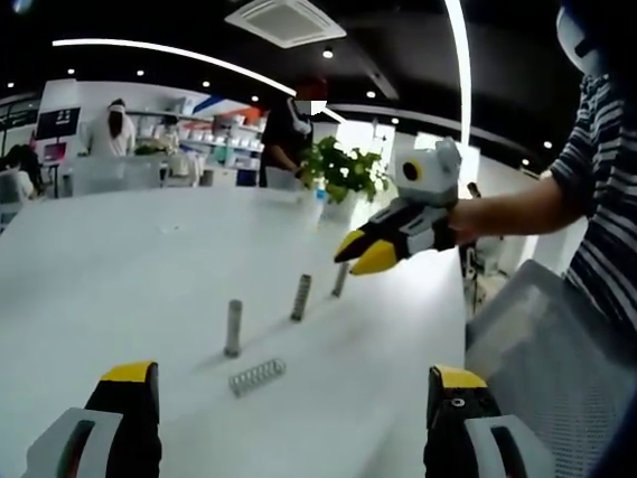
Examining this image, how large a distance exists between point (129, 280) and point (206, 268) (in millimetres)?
126

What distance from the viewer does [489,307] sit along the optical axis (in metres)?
0.325

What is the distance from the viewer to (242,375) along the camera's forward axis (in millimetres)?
167

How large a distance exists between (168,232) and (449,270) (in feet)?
2.507

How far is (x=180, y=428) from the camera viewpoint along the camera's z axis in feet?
0.341

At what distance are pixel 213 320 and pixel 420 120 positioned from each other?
5250 mm

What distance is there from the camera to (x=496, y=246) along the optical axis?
2.509 meters

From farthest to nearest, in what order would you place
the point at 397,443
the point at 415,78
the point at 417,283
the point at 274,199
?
1. the point at 415,78
2. the point at 274,199
3. the point at 417,283
4. the point at 397,443

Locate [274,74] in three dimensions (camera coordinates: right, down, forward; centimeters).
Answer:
(-80.1, -340.1, 394.4)

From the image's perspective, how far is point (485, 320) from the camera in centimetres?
32.0

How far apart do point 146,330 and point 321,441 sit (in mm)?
196

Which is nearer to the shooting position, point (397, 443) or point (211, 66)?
point (397, 443)

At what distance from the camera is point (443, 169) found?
23.4 cm

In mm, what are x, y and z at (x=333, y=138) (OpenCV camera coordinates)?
(68, -431, 948)

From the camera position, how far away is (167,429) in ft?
0.321

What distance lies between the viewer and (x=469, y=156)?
398.0 cm

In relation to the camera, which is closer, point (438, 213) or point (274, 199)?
point (438, 213)

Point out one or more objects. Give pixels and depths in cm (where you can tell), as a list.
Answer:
- loose spring [255, 374]: 17.5 cm
- grey mesh chair [571, 350]
